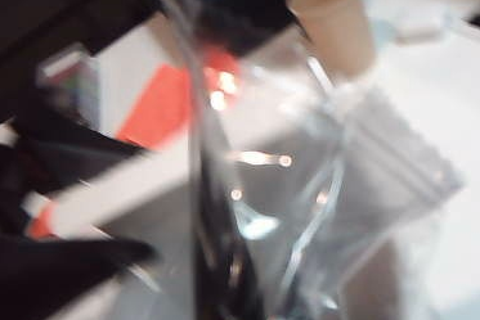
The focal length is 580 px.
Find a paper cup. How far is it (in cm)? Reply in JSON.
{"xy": [327, 4], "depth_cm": 62.1}
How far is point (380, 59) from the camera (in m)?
0.639
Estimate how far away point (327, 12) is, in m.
0.567
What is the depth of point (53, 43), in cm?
256.9
